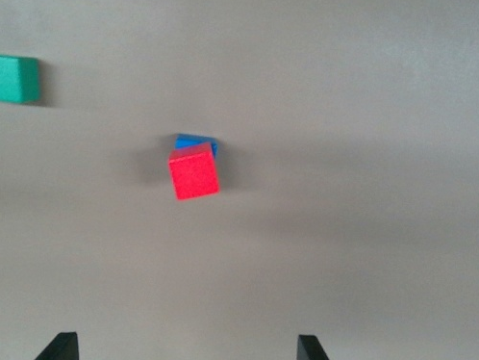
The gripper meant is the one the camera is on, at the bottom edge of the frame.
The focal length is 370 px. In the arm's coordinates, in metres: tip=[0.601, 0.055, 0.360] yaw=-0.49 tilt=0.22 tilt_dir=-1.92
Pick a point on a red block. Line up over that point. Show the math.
Red block: at (191, 164)
Where the gripper would land: (196, 183)
Offset right in the image ≈ -0.005 m
Offset up in the image ≈ 0.021 m
Image right, in the arm's axes = (cos(yaw), sin(yaw)) = (cos(-0.49), sin(-0.49)) = (0.882, -0.471)
Image up, in the arm's axes = (-sin(yaw), cos(yaw)) = (0.471, 0.882)
Move = offset right · image right + offset up · image up = -0.005 · (0.882, -0.471) + 0.021 · (0.471, 0.882) = (0.005, 0.021) m
Target = tip + move = (0.601, 0.055) + (0.005, 0.021) = (0.606, 0.076) m
Length of the move = √(0.005² + 0.021²) = 0.022 m
Lined up to begin with (within 0.02 m)? 0.022 ≥ 0.02, so no
